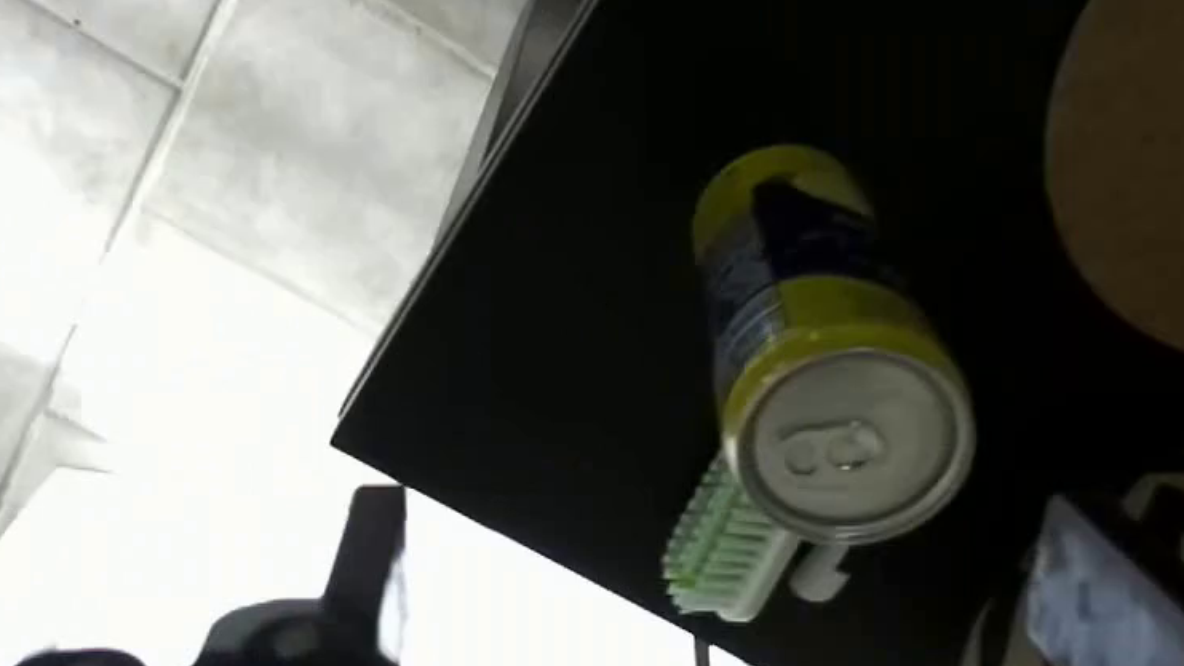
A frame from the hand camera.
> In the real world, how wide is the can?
Maybe 5.1 centimetres.
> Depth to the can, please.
Somewhere near 26.5 centimetres.
